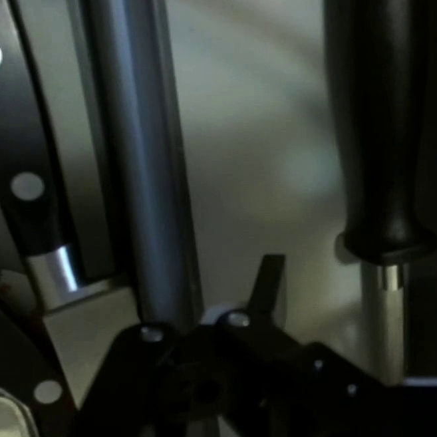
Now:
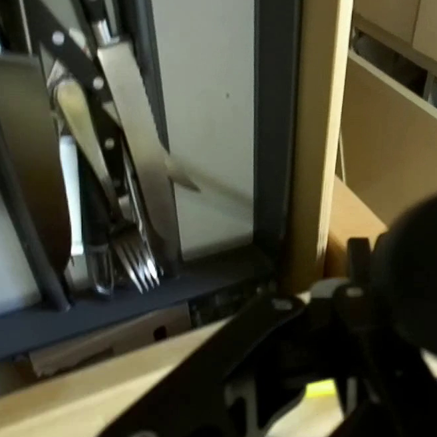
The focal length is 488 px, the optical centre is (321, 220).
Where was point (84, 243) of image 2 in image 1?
out of view
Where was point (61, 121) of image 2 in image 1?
out of view
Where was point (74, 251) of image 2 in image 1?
out of view
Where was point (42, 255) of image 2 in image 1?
out of view
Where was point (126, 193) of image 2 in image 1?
out of view
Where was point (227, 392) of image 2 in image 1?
on the gripper
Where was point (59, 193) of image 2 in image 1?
out of view
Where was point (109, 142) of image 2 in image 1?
out of view
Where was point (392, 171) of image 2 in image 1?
out of view
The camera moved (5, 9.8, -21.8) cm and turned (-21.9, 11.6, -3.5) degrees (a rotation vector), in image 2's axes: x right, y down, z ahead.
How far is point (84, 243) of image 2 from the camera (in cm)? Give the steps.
In image 1: out of view, so can't triangulate
Depth by eye ≈ 45.8 cm
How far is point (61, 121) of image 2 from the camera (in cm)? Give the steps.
In image 1: out of view, so can't triangulate
Depth by eye ≈ 37.3 cm
